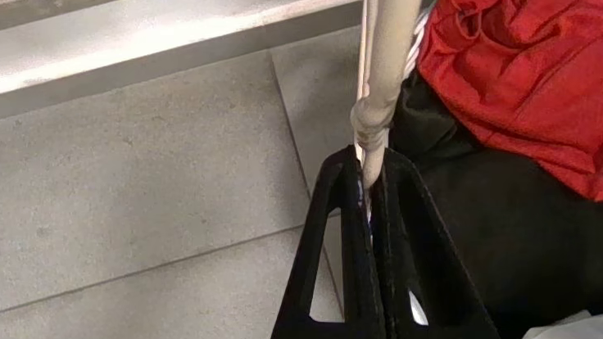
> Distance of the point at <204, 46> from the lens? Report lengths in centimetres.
66.1
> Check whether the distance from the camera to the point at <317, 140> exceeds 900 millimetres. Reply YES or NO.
NO
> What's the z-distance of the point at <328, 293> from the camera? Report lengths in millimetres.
669
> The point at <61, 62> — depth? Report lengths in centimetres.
63.1
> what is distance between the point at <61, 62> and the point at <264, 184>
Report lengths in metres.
0.280
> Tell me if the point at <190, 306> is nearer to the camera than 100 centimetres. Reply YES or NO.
YES
